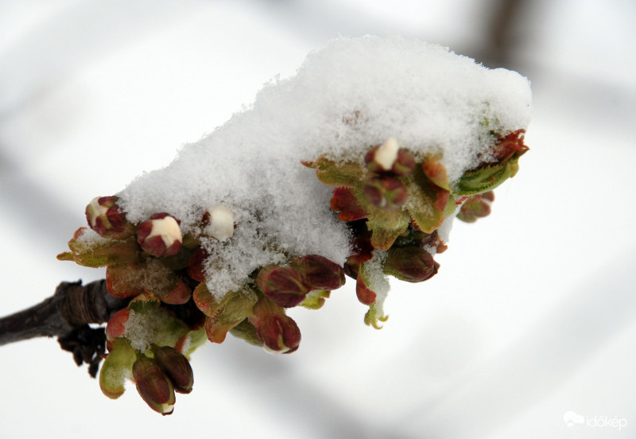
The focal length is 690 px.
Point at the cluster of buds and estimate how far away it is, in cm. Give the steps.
Pixel: (265, 300)
Edges: (106, 328), (516, 169)
Span in pixels = sqrt((516 - 106)**2 + (328 - 169)**2) = 440 px
Physical span ~ 5.7 cm
Depth = focal length * physical span / span in pixels = 690 * 5.7 / 440 = 8.9 cm
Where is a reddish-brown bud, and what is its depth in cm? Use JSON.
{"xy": [410, 264], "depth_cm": 8.9}
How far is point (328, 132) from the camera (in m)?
0.085
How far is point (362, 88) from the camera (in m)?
0.088
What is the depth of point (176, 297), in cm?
9.2
